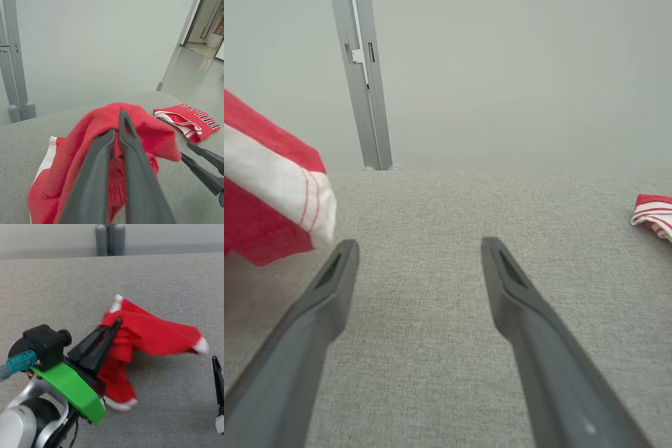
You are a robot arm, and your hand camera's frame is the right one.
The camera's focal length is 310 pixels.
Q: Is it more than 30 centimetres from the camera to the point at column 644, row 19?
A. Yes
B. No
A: A
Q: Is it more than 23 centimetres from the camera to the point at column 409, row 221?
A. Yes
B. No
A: A
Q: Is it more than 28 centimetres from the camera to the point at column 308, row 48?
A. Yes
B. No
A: A
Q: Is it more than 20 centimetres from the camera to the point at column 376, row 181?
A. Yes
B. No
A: A
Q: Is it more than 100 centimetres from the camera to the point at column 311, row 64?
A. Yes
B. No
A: B
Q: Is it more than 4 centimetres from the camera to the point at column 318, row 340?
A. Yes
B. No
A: A
